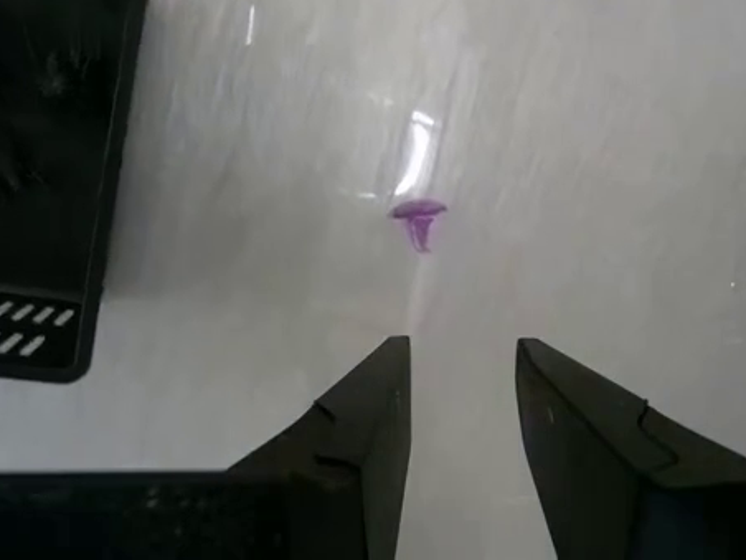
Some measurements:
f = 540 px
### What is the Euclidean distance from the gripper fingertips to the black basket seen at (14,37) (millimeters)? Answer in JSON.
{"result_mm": 208}

